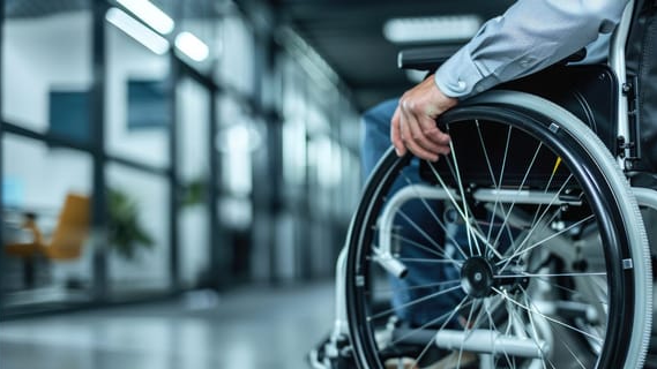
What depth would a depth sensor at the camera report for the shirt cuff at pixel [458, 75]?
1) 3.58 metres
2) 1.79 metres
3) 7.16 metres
2) 1.79 metres
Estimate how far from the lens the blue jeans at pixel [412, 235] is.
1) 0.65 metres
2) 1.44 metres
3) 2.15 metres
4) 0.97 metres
3) 2.15 metres
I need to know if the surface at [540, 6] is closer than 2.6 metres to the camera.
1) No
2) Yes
2) Yes
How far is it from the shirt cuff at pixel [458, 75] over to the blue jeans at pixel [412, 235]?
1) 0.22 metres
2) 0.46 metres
2) 0.46 metres
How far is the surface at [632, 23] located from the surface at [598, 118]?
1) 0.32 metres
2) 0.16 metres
2) 0.16 metres
